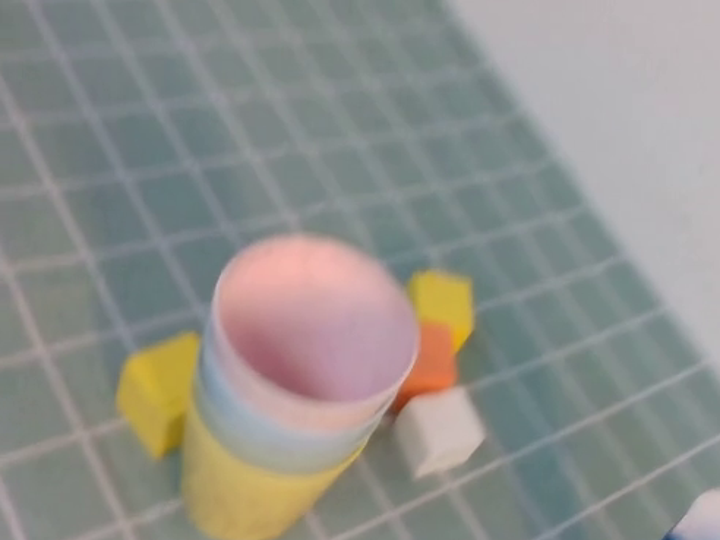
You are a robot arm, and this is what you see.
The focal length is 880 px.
- Measure the width of the pink cup at pixel (313, 330) from the image. I need it in millimetres. A rough figure will do. Digits only.
= 77
- How far away does the pink cup at pixel (313, 330) sit from the point where this was shot? I need it in millimetres. A rough figure will do. Digits only.
= 378
